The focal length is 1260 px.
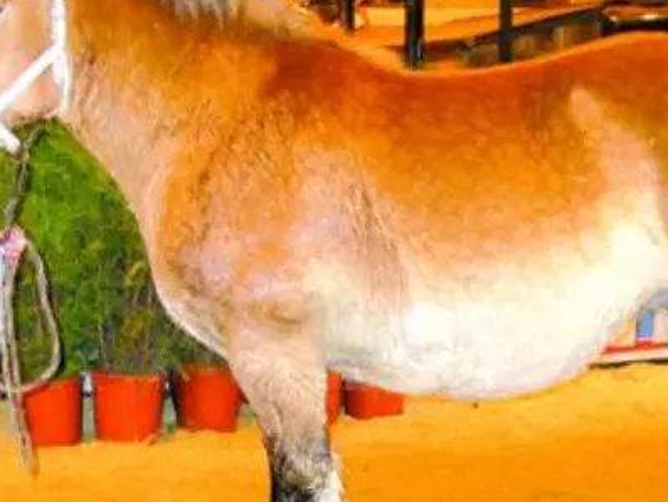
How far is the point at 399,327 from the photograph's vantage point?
12.0 feet

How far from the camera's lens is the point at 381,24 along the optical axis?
1741 cm

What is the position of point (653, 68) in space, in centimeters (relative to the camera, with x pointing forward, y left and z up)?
(393, -98, 56)

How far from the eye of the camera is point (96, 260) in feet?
21.3

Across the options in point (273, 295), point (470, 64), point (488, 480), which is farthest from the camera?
point (470, 64)

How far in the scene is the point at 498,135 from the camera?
12.4 feet

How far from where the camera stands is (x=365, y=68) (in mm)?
3886

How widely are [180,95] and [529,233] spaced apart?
3.62 ft

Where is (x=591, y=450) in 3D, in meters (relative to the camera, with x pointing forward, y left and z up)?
(6.20, -1.26, -0.97)

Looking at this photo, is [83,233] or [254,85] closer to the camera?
[254,85]

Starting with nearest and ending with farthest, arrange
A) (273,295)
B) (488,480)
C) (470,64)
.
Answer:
1. (273,295)
2. (488,480)
3. (470,64)

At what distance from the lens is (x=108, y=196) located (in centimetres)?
647

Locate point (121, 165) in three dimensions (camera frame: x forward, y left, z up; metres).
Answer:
(3.81, 0.64, 0.26)

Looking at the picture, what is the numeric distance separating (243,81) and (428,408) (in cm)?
381

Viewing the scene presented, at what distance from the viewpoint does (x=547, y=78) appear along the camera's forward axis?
12.8 feet

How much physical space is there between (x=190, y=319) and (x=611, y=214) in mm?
1278

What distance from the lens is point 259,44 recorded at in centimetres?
384

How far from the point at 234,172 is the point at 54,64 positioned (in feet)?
1.98

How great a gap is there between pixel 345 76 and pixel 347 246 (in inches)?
21.6

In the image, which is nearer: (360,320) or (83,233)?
(360,320)

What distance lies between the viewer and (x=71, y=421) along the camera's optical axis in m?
6.41

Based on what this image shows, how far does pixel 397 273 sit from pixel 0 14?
4.38 feet

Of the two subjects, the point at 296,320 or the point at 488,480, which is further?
the point at 488,480
